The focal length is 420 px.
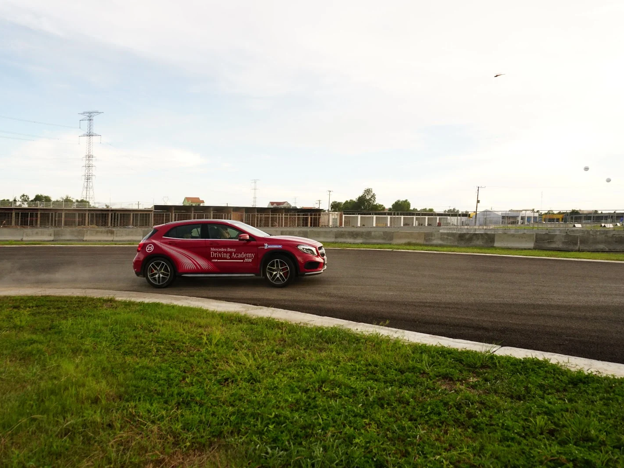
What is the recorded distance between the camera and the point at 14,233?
27661 mm

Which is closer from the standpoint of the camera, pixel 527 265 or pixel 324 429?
pixel 324 429

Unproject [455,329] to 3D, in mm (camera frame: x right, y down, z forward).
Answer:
(2095, 1397, 6184)

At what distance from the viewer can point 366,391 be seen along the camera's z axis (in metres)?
3.75

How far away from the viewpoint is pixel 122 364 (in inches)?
171

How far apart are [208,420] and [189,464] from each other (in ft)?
1.64

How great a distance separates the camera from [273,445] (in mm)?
2893

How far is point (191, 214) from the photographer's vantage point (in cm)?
6465

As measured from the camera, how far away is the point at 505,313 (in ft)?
23.7

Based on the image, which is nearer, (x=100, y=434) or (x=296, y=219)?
(x=100, y=434)

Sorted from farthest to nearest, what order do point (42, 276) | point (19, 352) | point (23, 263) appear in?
point (23, 263)
point (42, 276)
point (19, 352)

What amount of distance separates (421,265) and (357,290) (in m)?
4.94

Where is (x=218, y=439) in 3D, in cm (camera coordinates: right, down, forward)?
(-68, 149, 300)

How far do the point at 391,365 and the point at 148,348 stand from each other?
2.81 m

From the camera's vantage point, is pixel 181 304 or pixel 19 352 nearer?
pixel 19 352

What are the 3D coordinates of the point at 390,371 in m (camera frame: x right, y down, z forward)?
(0.78, 1.37, 4.18)

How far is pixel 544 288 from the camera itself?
948 cm

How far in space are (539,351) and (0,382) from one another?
576cm

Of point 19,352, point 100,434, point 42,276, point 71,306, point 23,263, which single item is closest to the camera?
point 100,434

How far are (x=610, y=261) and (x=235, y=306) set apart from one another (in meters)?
13.3

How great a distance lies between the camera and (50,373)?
400 cm

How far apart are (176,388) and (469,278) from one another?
351 inches

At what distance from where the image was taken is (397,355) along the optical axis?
4.64 m
